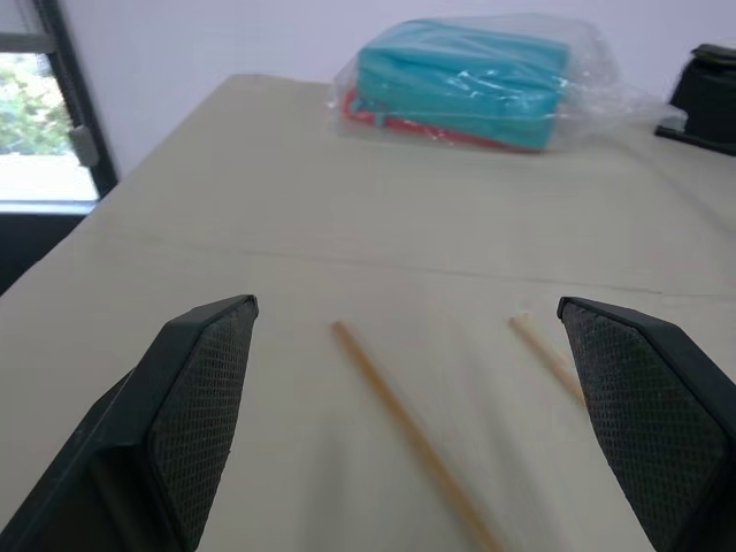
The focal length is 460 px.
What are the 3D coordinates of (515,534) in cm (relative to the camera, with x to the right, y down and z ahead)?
(5.8, 10.1, 17.7)

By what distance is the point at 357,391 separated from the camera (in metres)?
0.229

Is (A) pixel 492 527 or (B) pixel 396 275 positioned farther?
(B) pixel 396 275

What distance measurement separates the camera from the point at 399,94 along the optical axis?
0.487m

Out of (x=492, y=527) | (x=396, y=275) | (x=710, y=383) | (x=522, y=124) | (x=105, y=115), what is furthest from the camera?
(x=105, y=115)

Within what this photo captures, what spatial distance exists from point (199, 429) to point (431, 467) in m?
0.154

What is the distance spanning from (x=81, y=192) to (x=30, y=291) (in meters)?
0.903

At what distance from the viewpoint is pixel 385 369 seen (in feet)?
0.793

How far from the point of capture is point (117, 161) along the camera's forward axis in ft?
3.205

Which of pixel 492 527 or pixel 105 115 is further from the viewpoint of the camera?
pixel 105 115

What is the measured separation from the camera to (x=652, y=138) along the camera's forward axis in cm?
54.2

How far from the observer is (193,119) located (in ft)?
1.682

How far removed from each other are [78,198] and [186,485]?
3.901ft

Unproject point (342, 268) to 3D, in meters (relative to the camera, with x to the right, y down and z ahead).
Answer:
(-0.018, -0.006, 0.310)

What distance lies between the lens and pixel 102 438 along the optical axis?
5.6cm

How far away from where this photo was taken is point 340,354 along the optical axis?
0.810ft

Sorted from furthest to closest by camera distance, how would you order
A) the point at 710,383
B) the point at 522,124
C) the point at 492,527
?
the point at 522,124 → the point at 492,527 → the point at 710,383

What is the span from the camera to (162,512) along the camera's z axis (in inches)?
2.37

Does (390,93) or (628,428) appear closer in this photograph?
(628,428)

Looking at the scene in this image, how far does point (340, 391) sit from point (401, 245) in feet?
0.464

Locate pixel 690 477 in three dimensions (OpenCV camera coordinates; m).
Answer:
(0.044, 0.028, 0.062)

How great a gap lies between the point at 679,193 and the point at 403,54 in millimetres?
313

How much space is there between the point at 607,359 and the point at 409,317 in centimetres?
19.4
